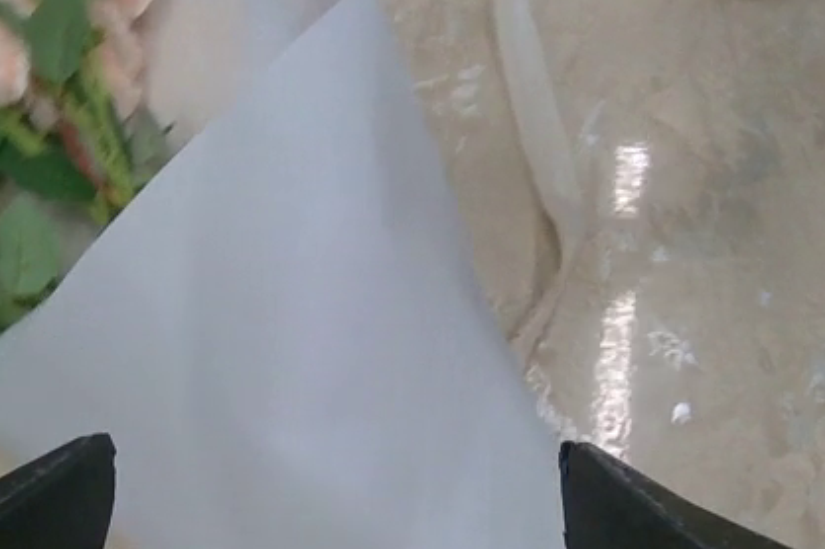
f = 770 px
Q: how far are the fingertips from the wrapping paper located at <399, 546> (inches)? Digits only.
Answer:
8.8
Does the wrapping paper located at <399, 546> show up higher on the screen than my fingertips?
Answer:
no
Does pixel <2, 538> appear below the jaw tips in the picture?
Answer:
yes
